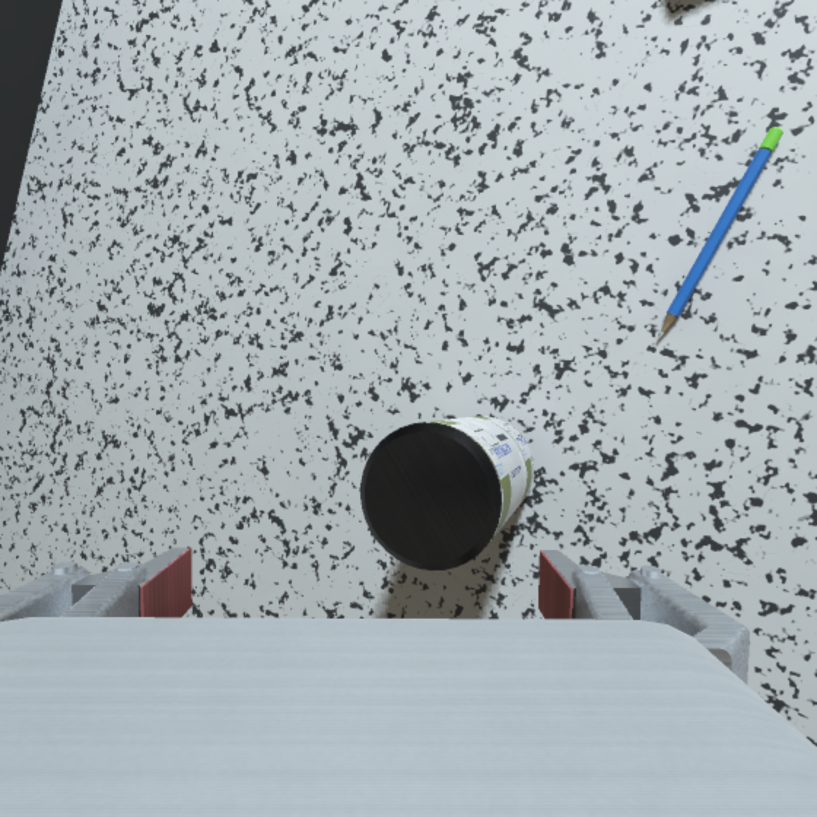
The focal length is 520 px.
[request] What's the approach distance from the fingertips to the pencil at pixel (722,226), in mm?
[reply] About 146 millimetres
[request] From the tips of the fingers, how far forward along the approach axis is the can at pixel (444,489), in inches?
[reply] About 3.0 inches
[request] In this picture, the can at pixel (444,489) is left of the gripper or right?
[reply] Right
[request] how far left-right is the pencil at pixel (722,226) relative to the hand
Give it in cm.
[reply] Right 18.7 centimetres
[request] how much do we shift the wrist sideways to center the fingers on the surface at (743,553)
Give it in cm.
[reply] Right 20.1 centimetres
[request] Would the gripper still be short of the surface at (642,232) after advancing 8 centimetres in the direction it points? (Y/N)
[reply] Y
